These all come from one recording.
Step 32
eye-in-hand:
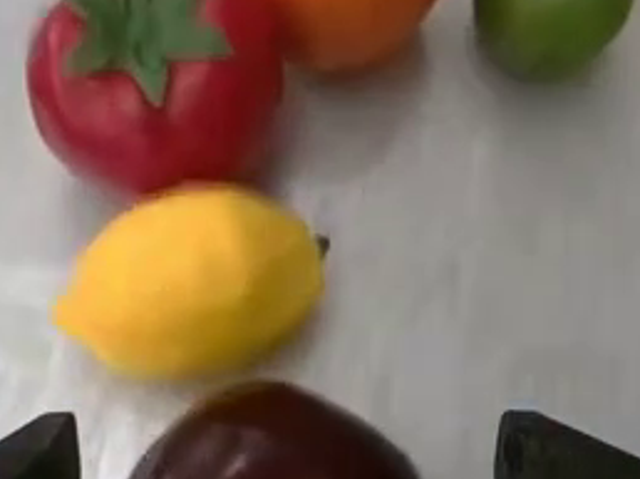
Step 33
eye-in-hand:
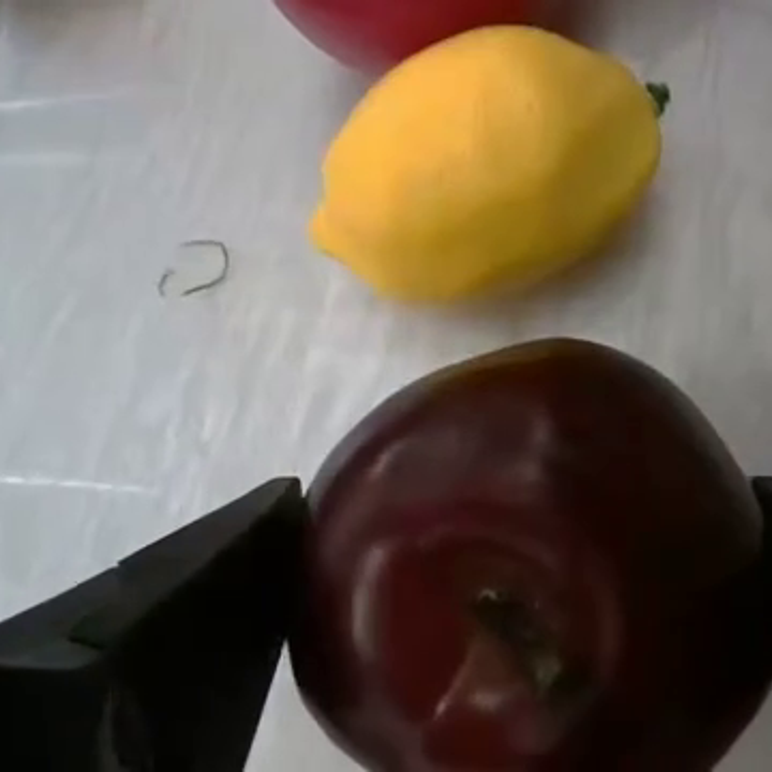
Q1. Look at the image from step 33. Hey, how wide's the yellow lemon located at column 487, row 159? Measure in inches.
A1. 2.0 inches

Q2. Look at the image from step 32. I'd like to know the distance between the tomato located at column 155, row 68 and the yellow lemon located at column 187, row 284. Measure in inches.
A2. 2.1 inches

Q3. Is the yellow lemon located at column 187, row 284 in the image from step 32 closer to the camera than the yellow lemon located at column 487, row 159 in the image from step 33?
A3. no

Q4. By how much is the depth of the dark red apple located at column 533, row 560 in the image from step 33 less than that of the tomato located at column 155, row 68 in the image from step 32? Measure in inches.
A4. 4.8 inches

